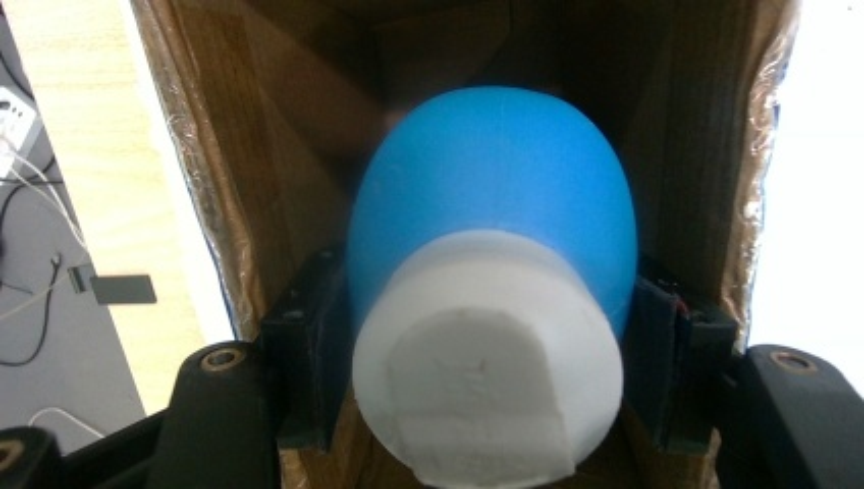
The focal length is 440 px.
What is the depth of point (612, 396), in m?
0.062
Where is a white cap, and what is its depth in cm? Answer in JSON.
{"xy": [488, 357], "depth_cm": 5.8}
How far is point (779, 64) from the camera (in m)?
0.064
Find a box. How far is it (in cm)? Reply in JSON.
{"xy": [292, 76], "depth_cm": 11.4}
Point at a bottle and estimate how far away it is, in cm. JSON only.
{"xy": [494, 229], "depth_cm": 7.0}
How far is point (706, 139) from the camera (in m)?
0.079
